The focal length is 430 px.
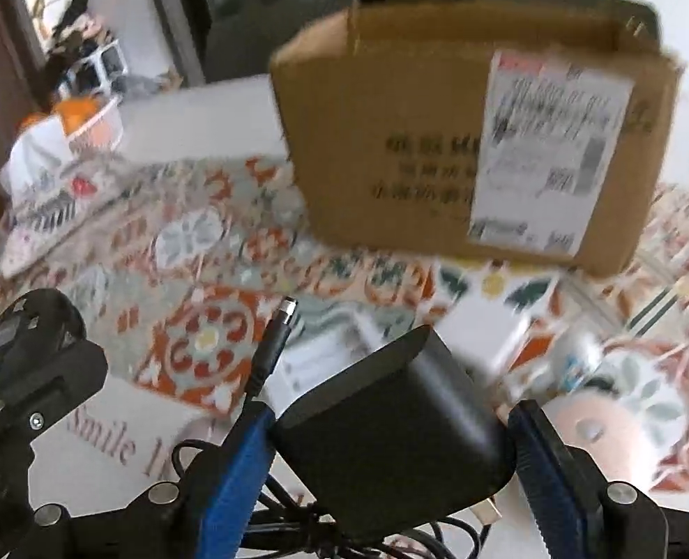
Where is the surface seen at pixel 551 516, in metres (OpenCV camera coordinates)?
(0.043, 0.050, 0.073)

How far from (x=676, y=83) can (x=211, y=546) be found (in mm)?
254

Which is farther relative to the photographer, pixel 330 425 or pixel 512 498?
pixel 512 498

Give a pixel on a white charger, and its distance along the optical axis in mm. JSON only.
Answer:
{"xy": [490, 326], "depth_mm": 220}

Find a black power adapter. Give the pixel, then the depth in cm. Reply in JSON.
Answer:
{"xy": [399, 445], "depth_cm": 9.5}

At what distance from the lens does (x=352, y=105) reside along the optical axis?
0.224m

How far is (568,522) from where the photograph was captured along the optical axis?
65mm

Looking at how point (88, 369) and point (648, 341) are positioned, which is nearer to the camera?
point (88, 369)

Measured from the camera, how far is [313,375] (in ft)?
0.815

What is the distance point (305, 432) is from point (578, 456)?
0.066 meters

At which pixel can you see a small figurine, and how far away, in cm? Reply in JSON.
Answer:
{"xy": [581, 361], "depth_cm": 18.3}

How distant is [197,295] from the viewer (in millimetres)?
331

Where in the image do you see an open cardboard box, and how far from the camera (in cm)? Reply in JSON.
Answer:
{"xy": [476, 131], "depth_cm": 21.0}

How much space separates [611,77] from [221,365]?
285mm

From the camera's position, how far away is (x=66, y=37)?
4.839 ft

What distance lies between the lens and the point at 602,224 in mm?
223

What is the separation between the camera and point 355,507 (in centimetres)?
10.2

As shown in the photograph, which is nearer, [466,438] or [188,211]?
[466,438]

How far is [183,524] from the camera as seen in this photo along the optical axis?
0.229ft

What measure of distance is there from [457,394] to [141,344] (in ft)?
0.932

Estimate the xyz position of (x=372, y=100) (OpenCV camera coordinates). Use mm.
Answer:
(14, -97, 218)
